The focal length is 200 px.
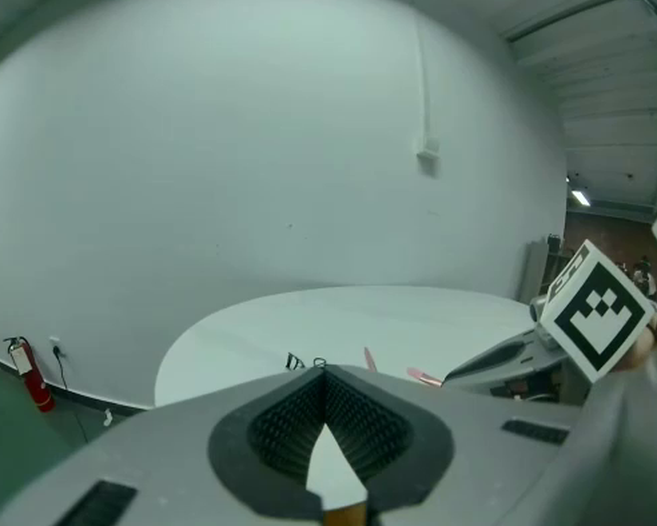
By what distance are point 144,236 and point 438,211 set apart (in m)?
1.146

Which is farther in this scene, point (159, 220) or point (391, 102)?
point (391, 102)

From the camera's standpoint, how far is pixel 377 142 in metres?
0.682

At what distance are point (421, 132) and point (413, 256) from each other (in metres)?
0.519

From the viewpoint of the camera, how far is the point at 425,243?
825 mm

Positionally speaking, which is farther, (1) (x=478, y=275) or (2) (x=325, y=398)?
(1) (x=478, y=275)

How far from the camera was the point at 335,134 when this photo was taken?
0.641m

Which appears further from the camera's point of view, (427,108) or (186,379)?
(427,108)

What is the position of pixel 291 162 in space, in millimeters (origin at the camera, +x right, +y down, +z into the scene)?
(-121, -338, 627)

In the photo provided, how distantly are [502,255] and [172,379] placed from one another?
1512 millimetres

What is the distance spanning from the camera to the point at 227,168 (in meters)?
0.576

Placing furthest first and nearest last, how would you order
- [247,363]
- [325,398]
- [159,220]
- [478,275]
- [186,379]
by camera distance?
[478,275] → [159,220] → [247,363] → [186,379] → [325,398]

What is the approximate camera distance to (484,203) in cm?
87.9

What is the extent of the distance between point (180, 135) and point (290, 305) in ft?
2.166

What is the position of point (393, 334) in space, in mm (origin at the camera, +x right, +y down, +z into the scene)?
(153, 168, 449)

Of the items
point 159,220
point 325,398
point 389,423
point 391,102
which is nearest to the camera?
point 389,423

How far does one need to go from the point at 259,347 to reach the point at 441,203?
88.1 cm

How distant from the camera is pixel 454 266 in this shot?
899 millimetres

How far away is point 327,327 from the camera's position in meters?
0.463

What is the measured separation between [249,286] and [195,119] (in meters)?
0.602

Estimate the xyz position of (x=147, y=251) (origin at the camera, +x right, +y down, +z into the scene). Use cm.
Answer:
(-62.0, -4.2, 55.0)

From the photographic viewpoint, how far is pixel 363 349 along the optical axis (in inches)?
15.22

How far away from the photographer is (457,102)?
72.7 cm
